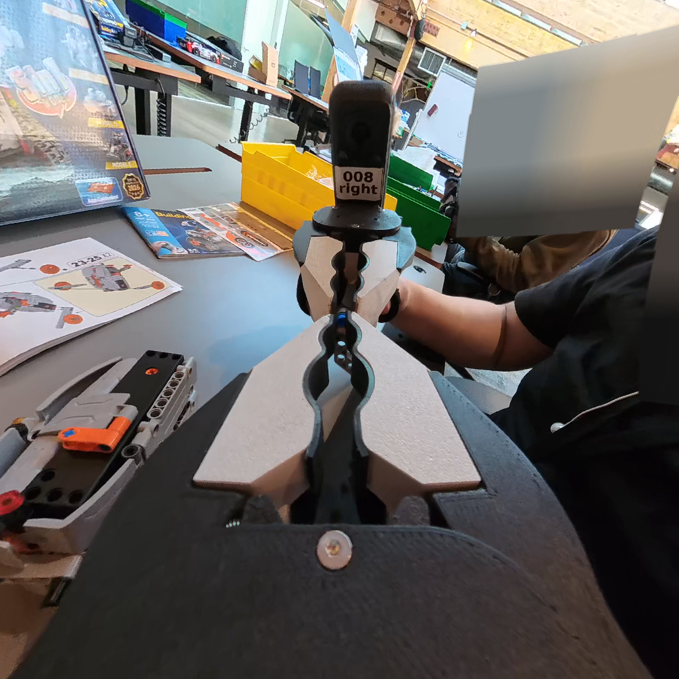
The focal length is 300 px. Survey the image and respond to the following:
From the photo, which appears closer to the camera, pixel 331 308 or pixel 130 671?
pixel 130 671

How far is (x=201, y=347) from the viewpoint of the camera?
29.7cm

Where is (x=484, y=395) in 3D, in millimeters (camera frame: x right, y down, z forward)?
(292, 114, 590)

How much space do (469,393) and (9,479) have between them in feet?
1.978

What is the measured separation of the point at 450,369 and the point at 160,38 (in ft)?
9.226

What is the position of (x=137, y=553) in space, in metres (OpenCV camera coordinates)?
(-0.036, 0.038, 0.053)

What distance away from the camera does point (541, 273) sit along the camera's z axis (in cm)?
92.2

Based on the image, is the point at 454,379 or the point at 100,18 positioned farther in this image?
the point at 100,18

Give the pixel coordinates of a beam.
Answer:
(342, 351)

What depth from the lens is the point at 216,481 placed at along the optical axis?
0.213ft

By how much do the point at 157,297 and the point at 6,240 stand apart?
15.1cm

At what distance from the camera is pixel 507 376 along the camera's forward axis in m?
1.894

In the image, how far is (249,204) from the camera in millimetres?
611

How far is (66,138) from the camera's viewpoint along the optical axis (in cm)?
32.7

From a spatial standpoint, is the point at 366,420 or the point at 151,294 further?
the point at 151,294

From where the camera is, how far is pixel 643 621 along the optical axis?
0.574ft

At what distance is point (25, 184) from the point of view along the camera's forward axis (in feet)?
0.989

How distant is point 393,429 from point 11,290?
35.4 centimetres
